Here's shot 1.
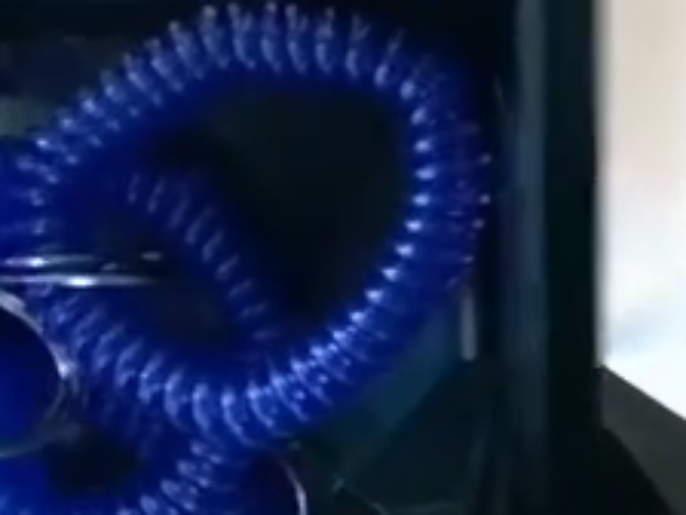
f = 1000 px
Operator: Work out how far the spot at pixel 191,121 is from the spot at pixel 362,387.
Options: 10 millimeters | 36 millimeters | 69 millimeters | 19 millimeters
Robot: 36 millimeters
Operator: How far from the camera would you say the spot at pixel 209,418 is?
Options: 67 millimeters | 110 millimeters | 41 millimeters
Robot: 110 millimeters
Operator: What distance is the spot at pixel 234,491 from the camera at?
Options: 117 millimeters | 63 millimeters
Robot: 117 millimeters
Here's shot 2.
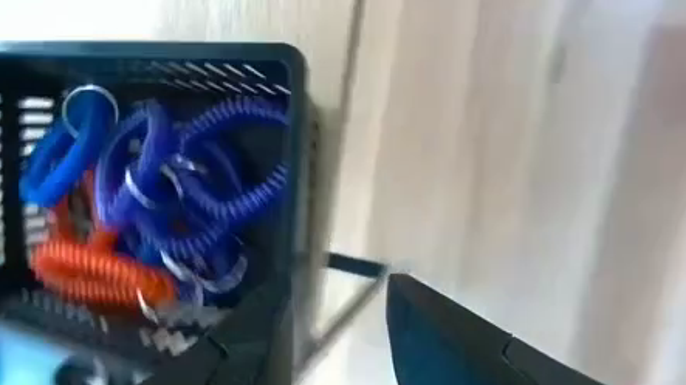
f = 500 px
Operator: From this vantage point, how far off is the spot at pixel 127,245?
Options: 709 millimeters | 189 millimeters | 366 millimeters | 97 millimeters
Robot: 189 millimeters
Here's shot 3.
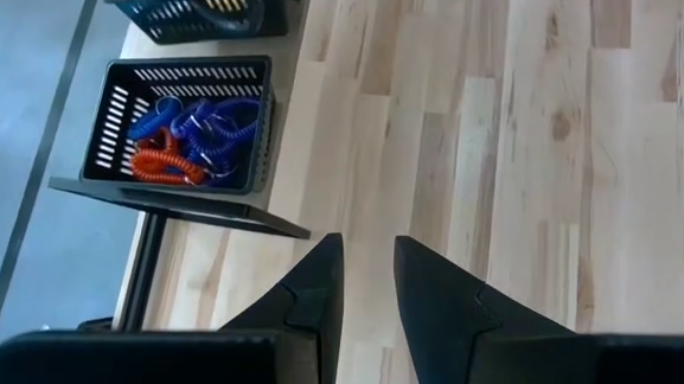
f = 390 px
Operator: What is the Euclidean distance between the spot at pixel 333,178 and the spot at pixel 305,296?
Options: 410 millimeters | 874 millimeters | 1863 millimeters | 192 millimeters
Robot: 410 millimeters
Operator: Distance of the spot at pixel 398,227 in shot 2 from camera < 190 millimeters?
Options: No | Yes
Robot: No
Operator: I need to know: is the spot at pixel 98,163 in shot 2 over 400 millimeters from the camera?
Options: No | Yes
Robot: No
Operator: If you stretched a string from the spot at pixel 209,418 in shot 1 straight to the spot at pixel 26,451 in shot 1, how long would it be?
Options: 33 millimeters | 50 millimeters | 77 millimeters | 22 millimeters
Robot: 22 millimeters
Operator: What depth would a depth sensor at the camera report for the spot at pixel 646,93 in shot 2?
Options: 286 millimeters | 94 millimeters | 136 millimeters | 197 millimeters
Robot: 286 millimeters
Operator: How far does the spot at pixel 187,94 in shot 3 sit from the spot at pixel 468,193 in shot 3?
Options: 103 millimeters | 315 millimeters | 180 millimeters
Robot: 315 millimeters
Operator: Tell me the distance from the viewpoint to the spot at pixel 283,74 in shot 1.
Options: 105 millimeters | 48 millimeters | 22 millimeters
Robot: 105 millimeters
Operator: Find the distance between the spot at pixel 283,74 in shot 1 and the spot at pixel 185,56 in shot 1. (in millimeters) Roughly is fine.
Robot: 11 millimeters.
